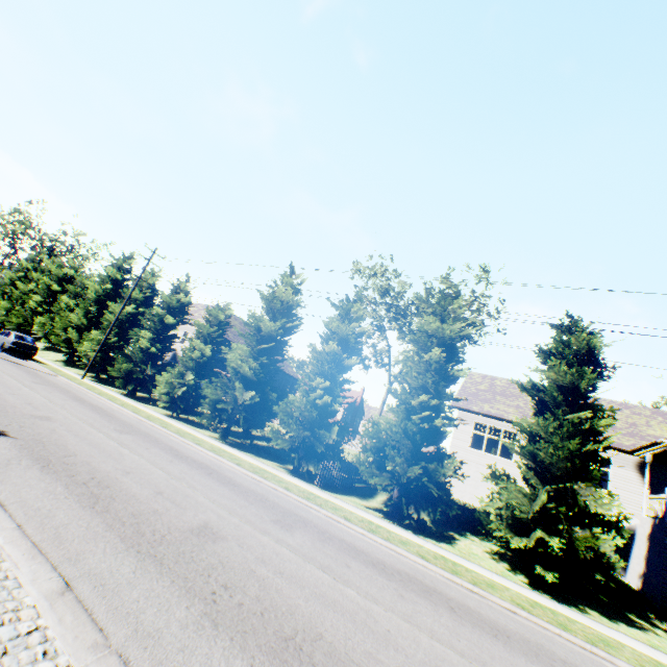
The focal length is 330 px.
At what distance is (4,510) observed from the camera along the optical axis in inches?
190

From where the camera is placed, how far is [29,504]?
5.20 meters

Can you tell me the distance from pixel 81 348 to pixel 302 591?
98.5ft

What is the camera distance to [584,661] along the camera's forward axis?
7.07m

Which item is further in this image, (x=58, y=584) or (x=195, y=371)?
(x=195, y=371)

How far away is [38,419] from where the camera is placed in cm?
1026

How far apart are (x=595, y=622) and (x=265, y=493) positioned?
421 inches

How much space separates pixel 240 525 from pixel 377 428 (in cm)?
871

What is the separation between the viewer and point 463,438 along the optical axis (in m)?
23.8

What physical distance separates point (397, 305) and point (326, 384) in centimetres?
1971

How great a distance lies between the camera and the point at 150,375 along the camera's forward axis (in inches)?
1045

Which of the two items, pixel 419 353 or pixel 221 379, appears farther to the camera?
pixel 221 379

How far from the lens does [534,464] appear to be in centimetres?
1317

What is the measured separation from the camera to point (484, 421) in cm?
2366

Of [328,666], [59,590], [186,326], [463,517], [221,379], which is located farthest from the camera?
[186,326]

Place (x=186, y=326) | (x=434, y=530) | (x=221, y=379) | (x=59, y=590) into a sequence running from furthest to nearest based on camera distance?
(x=186, y=326)
(x=221, y=379)
(x=434, y=530)
(x=59, y=590)

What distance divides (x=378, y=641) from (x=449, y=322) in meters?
13.3

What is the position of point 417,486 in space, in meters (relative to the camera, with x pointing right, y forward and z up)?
(3.83, 15.21, -6.96)

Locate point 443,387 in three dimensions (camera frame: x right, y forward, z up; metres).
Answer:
(5.45, 16.53, -2.66)

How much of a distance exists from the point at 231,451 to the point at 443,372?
11231 mm

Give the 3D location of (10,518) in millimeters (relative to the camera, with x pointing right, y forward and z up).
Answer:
(-4522, 4676, -2594)

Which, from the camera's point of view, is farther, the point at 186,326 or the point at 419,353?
the point at 186,326

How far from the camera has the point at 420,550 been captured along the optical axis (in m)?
10.8
